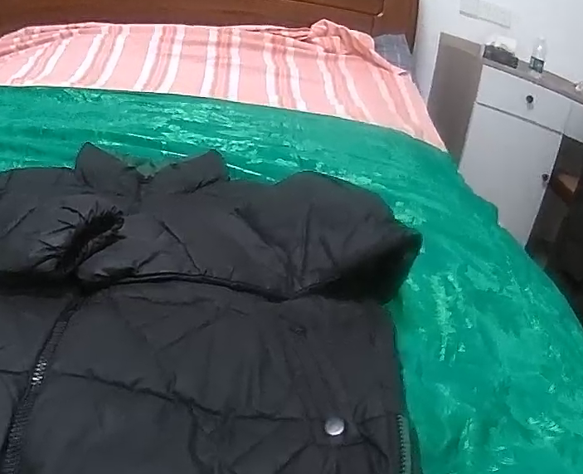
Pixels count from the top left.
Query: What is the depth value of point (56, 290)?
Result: 35.6 centimetres
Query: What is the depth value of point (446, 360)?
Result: 43.8 centimetres
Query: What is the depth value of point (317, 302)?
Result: 40.8 centimetres
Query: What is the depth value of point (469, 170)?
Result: 188.8 centimetres
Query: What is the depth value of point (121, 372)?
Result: 29.0 centimetres
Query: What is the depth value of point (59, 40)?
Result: 166.8 centimetres
